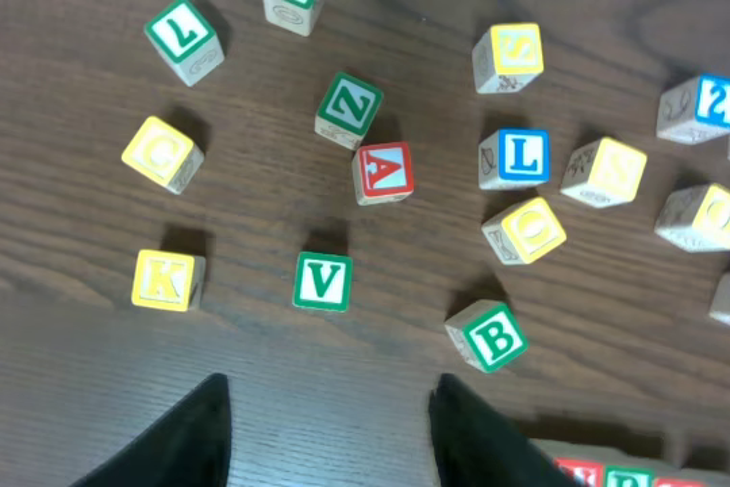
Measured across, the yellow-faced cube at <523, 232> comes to 4 centimeters.
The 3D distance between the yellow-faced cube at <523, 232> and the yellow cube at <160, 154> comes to 21 centimeters.
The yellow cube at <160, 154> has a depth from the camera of 24 centimeters.
